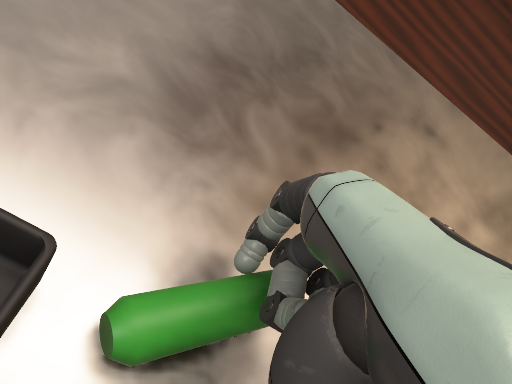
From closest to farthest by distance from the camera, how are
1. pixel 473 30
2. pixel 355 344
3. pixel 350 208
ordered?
pixel 355 344 → pixel 350 208 → pixel 473 30

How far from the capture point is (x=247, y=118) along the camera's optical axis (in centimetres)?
29.2

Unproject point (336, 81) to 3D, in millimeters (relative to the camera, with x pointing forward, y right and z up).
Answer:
(398, 81, 112)

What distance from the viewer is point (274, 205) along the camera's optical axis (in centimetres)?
18.5

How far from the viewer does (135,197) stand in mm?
209

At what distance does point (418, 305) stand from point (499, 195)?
498 millimetres

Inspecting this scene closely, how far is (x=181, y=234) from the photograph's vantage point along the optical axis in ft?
0.70

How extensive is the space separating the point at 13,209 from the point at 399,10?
154.1 centimetres

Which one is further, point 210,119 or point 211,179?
point 210,119

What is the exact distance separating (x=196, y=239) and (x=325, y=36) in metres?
0.31

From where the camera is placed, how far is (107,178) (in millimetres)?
205

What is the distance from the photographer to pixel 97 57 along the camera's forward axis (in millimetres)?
240

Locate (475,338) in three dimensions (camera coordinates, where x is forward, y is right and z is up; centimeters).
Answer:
(6.8, 3.8, -2.5)

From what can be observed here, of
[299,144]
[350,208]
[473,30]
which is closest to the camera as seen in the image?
[350,208]

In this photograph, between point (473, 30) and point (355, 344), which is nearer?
point (355, 344)

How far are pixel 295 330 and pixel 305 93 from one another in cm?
28.3

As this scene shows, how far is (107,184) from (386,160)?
10.54 inches

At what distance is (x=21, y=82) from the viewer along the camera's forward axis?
0.20 metres

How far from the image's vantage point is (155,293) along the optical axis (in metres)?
0.17

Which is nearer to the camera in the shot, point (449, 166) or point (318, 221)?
point (318, 221)

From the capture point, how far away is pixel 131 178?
213 millimetres

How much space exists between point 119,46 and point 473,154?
0.45 m

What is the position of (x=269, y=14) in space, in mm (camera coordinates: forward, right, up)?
(387, 13, 175)
